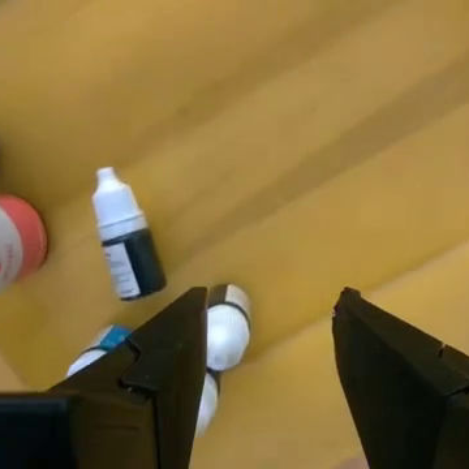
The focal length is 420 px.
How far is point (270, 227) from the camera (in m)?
0.174
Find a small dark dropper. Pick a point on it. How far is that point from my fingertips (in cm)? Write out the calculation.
Where the fingertips would meet: at (278, 312), depth ≈ 11.0 cm
Small dark dropper: at (129, 244), depth ≈ 15.9 cm
Ahead = object depth - fingertip depth = 15.9 - 11.0 = 4.9 cm
Right of the fingertips ≈ -5.1 cm
Down from the fingertips ≈ -1.7 cm
Distance = sqrt(ahead^2 + right^2 + down^2) = sqrt(4.9^2 + (-5.1)^2 + (-1.7)^2) = 7.3 cm
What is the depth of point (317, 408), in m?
0.185
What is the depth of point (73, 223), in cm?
17.6
